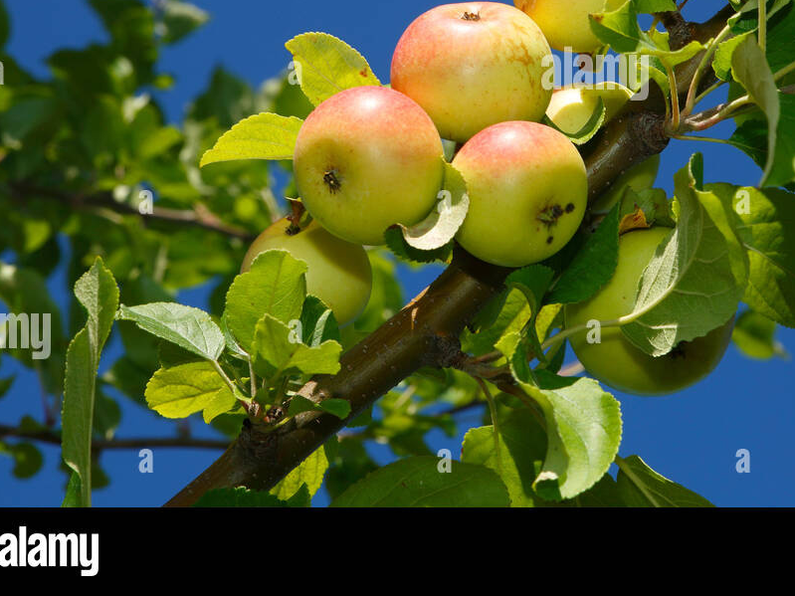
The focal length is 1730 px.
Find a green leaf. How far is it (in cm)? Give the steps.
Pixel: (85, 371)
Edges: (79, 503), (99, 260)
Size in pixels = sqrt((99 - 79)**2 + (503 - 260)**2) = 244 px
Actual size ~ 9.1 cm
Depth = focal length * actual size / size in pixels = 1730 * 9.1 / 244 = 64.5 cm
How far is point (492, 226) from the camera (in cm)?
65.3
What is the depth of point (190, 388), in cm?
67.6
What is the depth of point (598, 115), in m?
0.700
